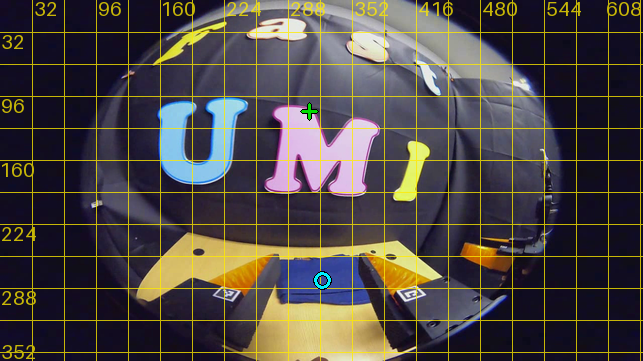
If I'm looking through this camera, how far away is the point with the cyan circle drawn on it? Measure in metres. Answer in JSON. {"answer_m": 0.469}
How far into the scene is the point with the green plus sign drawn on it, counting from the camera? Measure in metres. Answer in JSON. {"answer_m": 0.422}
